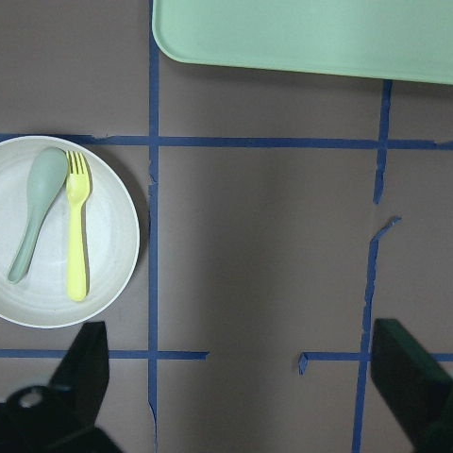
> In the wrist camera image, what side-to-side and up-down translation aligns the tool tip with the fork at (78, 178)? Measure in inches.
5.9 in to the left / 1.0 in up
> How far should the end effector advance along its axis to be level with the fork? Measure in inches.
approximately 11.8 in
